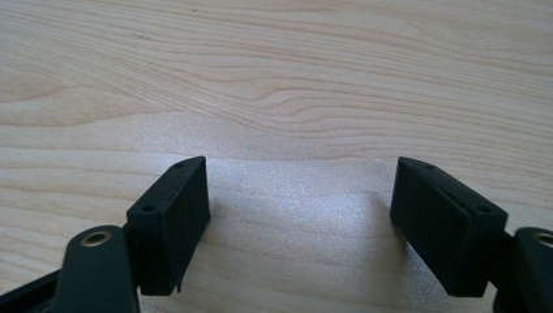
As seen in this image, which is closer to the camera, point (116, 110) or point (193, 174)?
point (193, 174)

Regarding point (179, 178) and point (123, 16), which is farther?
point (123, 16)

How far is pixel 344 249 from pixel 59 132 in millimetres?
128

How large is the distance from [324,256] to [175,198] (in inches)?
2.26

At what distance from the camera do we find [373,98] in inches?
5.17

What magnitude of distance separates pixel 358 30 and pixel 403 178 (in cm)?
10.4

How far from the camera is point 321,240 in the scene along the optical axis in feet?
0.325

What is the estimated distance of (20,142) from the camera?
0.120 m

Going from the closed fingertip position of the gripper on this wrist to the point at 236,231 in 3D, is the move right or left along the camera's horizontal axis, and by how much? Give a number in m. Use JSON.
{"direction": "left", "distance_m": 0.023}

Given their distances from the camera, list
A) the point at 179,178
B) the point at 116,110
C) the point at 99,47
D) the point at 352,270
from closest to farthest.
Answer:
1. the point at 179,178
2. the point at 352,270
3. the point at 116,110
4. the point at 99,47

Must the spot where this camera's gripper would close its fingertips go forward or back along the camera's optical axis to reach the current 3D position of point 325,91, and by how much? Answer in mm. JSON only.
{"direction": "forward", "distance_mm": 21}

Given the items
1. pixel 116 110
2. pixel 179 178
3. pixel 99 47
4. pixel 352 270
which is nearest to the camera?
pixel 179 178

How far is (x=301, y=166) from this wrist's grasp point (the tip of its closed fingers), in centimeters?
0.5

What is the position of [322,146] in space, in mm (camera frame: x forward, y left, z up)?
(118, -20, 4)

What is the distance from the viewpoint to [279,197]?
107 mm

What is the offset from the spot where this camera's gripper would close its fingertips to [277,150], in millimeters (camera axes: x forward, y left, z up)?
(5, 8, 11)

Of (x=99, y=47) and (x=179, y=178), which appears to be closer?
(x=179, y=178)

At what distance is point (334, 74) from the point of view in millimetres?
139

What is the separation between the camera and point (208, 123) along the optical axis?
4.90 inches

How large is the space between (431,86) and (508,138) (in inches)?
1.53

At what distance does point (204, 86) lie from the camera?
13.5 cm

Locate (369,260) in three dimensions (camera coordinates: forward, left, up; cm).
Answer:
(9.6, -3.2, -3.5)

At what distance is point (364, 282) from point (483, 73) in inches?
4.72

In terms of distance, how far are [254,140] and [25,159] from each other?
3.73 inches

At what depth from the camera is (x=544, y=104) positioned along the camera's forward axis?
129 millimetres

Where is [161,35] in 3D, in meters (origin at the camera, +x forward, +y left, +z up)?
(0.154, 0.062, 0.067)

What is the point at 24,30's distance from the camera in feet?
0.516
